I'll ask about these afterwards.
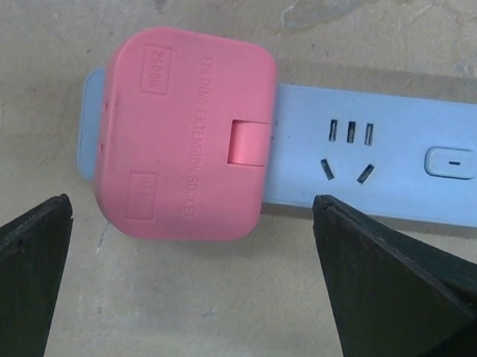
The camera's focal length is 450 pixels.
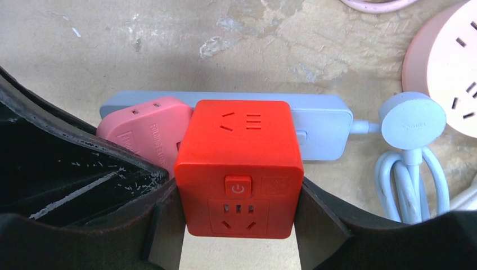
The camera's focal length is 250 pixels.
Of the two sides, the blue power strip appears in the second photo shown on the right.
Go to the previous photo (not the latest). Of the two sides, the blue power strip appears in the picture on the right.
